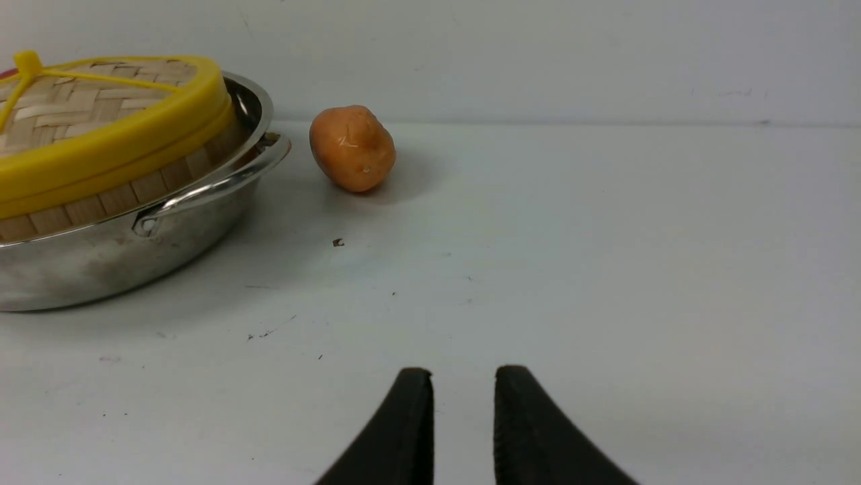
The orange potato-like toy seen at <354, 152>: how wide?
Options: 71 millimetres | 143 millimetres | 35 millimetres
Answer: 71 millimetres
How far does the camera sit from the pot seen at <82, 265>?
Options: 176 millimetres | 347 millimetres
Answer: 347 millimetres
Find the depth of the orange potato-like toy seen at <354, 152>.
Options: 444 millimetres | 292 millimetres
Answer: 444 millimetres
